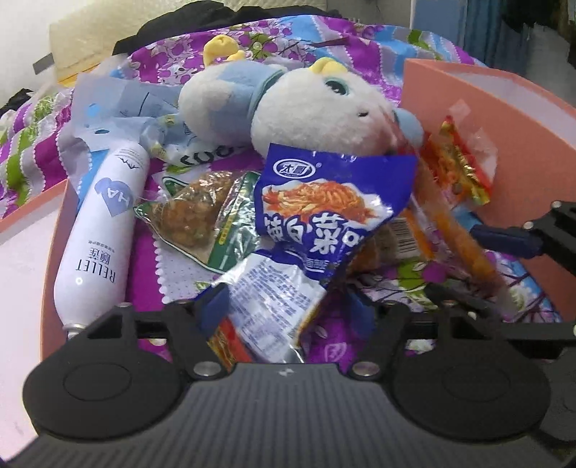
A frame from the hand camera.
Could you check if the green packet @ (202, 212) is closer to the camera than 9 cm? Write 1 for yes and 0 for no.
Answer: 0
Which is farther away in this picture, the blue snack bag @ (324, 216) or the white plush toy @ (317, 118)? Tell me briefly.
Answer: It would be the white plush toy.
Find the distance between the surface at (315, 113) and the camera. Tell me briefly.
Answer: Maybe 19.5 cm.
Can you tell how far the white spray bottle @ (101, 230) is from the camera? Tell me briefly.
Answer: It's 17.2 cm away.
